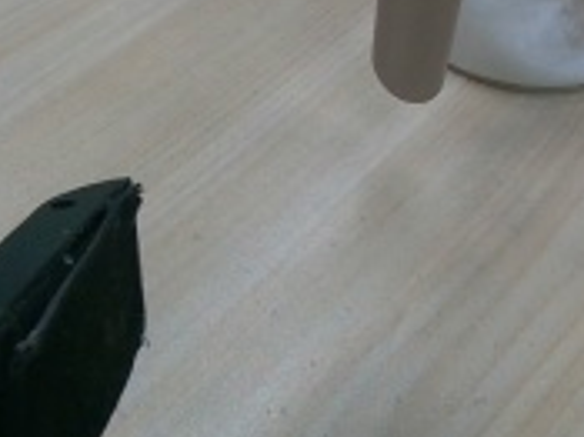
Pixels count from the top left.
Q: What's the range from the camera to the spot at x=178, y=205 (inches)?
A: roughly 6.9 inches
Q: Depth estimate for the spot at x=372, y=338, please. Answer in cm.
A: roughly 15.5 centimeters
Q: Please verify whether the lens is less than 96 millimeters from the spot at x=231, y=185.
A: no
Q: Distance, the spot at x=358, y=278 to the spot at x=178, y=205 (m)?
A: roughly 0.047 meters
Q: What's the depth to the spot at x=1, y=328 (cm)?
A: roughly 6.8 centimeters
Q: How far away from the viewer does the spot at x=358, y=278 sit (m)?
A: roughly 0.163 meters
